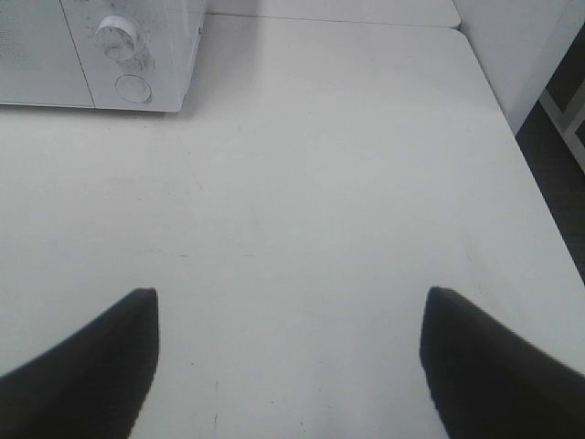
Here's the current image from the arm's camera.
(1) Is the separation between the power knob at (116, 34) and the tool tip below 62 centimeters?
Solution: yes
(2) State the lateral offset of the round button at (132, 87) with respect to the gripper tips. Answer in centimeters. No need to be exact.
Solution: left by 16 centimeters
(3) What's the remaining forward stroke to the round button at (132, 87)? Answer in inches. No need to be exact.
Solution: approx. 16 inches
